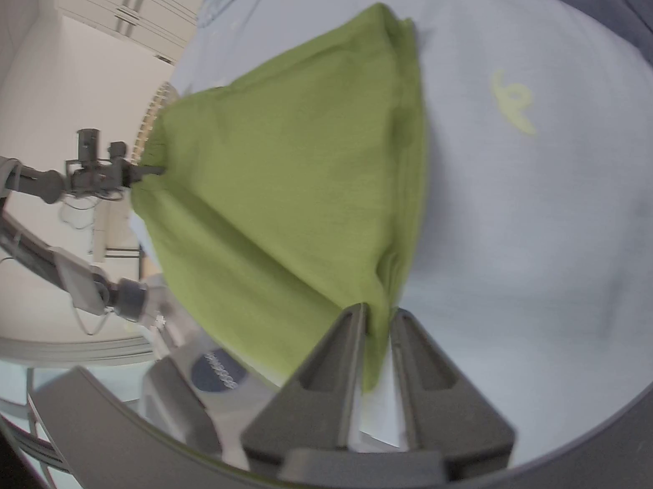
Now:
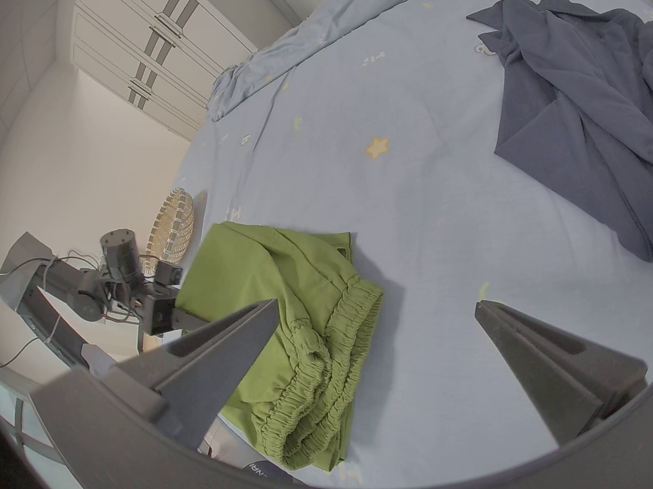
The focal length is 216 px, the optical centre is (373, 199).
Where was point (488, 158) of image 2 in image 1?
out of view
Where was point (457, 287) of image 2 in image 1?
[459, 73]
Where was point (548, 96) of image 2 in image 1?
out of view
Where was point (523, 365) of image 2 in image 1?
on the gripper
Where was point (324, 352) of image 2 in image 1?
moved
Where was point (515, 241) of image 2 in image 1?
[528, 32]
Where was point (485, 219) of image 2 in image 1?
[491, 15]
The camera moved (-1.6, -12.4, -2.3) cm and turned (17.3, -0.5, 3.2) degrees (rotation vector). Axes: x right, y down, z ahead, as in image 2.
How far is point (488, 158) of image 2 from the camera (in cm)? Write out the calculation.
Same point in image 1: out of view, so can't triangulate
Depth by eye ≈ 20.6 cm
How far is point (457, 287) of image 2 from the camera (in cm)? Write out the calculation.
Same point in image 1: (459, 73)
Lens distortion: too large to triangulate
Depth by eye ≈ 17.3 cm
